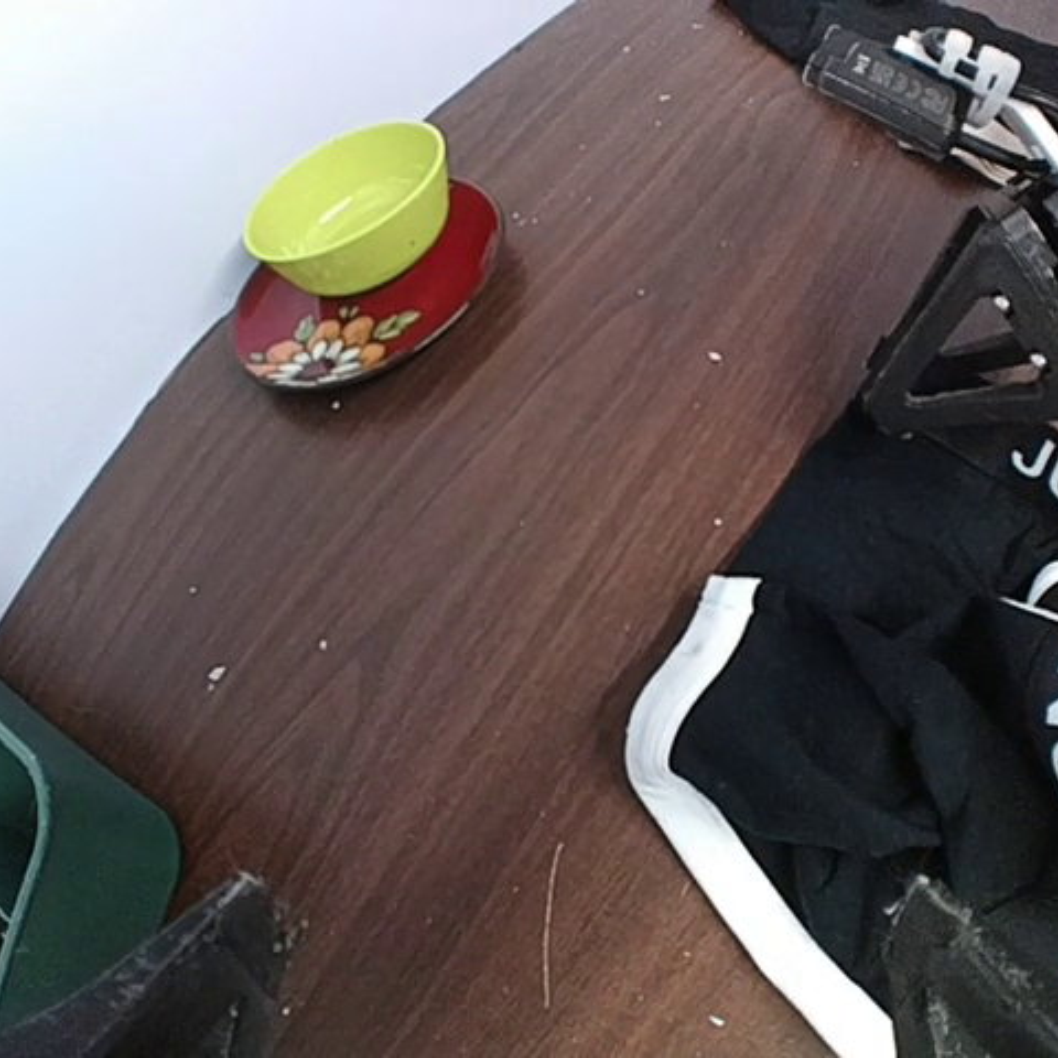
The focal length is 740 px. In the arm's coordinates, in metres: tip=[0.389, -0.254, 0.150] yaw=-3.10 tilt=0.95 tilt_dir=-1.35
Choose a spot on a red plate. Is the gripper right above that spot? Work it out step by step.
Red plate: at (303, 340)
Going straight down, the gripper lands at: (684, 928)
Offset right in the picture ≈ -0.179 m
Offset up in the picture ≈ 0.270 m
Picture right, in the arm's axes = (cos(yaw), sin(yaw)) = (cos(-3.10), sin(-3.10)) = (-0.999, -0.042)
Picture up, in the arm's axes = (-sin(yaw), cos(yaw)) = (0.042, -0.999)
Move = offset right × picture right + offset up × picture up = -0.179 × (-0.999, -0.042) + 0.270 × (0.042, -0.999) = (0.190, -0.262) m
New position = tip + move = (0.389, -0.254) + (0.190, -0.262) = (0.579, -0.516) m
Length of the move = √(0.190² + (-0.262)²) = 0.324 m
Lined up (within 0.02 m)? 0.324 ≥ 0.02, so no
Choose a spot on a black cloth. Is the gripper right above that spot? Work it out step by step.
Black cloth: at (871, 739)
Going straight down, the gripper lands at: (684, 928)
Offset right in the picture ≈ 0.057 m
Offset up in the picture ≈ 0.048 m
Picture right, in the arm's axes = (cos(yaw), sin(yaw)) = (cos(-3.10), sin(-3.10)) = (-0.999, -0.042)
Picture up, in the arm's axes = (-sin(yaw), cos(yaw)) = (0.042, -0.999)
Move = offset right × picture right + offset up × picture up = 0.057 × (-0.999, -0.042) + 0.048 × (0.042, -0.999) = (-0.055, -0.050) m
New position = tip + move = (0.389, -0.254) + (-0.055, -0.050) = (0.334, -0.304) m
Length of the move = √((-0.055)² + (-0.050)²) = 0.074 m
Lined up (within 0.02 m)? 0.074 ≥ 0.02, so no
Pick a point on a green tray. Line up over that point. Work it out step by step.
Green tray: at (9, 869)
Going straight down, the gripper lands at: (684, 928)
Offset right in the picture ≈ -0.262 m
Offset up in the picture ≈ -0.007 m (as if seen from straight overhead; perspective puts the point's pixel above the landing spot)
Picture right, in the arm's axes = (cos(yaw), sin(yaw)) = (cos(-3.10), sin(-3.10)) = (-0.999, -0.042)
Picture up, in the arm's axes = (-sin(yaw), cos(yaw)) = (0.042, -0.999)
Move = offset right × picture right + offset up × picture up = -0.262 × (-0.999, -0.042) + (-0.007) × (0.042, -0.999) = (0.261, 0.018) m
New position = tip + move = (0.389, -0.254) + (0.261, 0.018) = (0.650, -0.236) m
Length of the move = √(0.261² + 0.018²) = 0.262 m
Already lined up (within 0.02 m)? 0.262 ≥ 0.02, so no
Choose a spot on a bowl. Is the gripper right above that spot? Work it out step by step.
Bowl: at (358, 210)
Going straight down, the gripper lands at: (684, 928)
Offset right in the picture ≈ -0.155 m
Offset up in the picture ≈ 0.351 m
Picture right, in the arm's axes = (cos(yaw), sin(yaw)) = (cos(-3.10), sin(-3.10)) = (-0.999, -0.042)
Picture up, in the arm's axes = (-sin(yaw), cos(yaw)) = (0.042, -0.999)
Move = offset right × picture right + offset up × picture up = -0.155 × (-0.999, -0.042) + 0.351 × (0.042, -0.999) = (0.170, -0.344) m
New position = tip + move = (0.389, -0.254) + (0.170, -0.344) = (0.559, -0.598) m
Length of the move = √(0.170² + (-0.344)²) = 0.384 m
Lined up (within 0.02 m)? 0.384 ≥ 0.02, so no
